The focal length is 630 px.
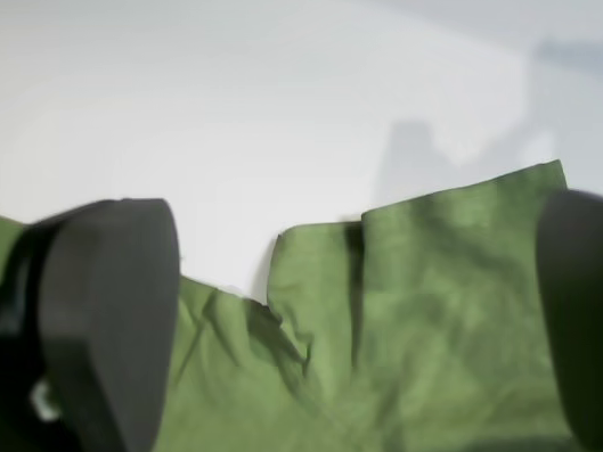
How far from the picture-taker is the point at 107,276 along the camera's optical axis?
0.08 m

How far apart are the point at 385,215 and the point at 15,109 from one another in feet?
0.72

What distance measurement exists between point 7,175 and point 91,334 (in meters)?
0.32

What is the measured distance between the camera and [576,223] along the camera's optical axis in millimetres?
92

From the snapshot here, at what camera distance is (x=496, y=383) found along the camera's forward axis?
309 millimetres

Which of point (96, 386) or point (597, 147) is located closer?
point (96, 386)

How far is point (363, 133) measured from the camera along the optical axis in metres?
0.35

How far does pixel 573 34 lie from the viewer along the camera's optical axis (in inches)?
13.40

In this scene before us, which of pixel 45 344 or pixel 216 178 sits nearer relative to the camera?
pixel 45 344

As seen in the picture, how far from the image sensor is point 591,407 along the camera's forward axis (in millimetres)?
86

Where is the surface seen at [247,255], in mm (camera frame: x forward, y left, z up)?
(343, 28, -17)

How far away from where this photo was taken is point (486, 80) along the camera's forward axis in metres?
0.34

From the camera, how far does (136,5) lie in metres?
0.38

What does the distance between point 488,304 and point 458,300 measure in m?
0.02

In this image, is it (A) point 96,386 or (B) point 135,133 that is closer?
(A) point 96,386

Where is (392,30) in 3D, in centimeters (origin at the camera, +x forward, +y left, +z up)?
(35.4, -5.2, 10.9)

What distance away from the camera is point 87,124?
367 millimetres

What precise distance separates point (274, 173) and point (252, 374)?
0.11 m

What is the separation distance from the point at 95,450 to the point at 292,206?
0.859ft

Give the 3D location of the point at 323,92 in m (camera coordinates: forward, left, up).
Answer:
(0.353, -0.013, 0.073)

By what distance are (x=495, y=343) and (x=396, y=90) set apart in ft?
0.48
